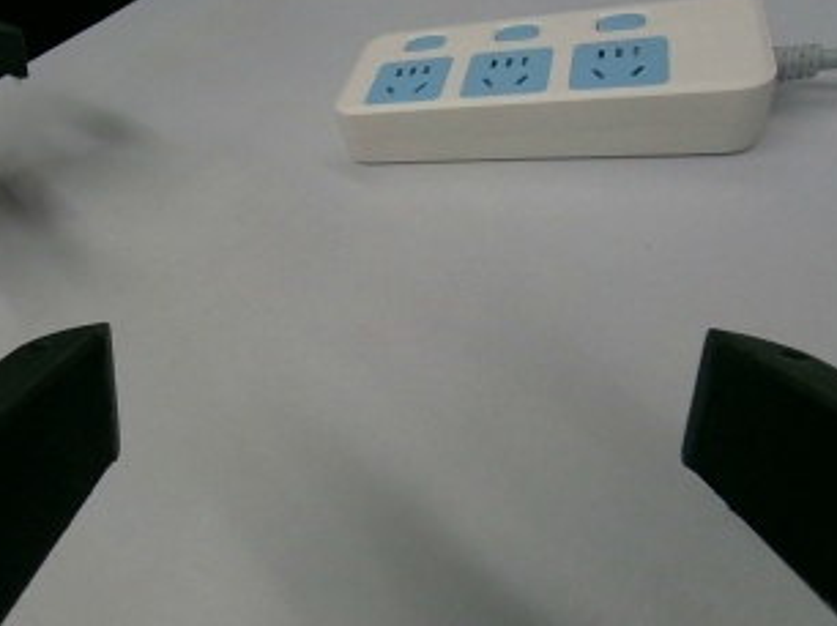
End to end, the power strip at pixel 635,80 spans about 6.5 in.
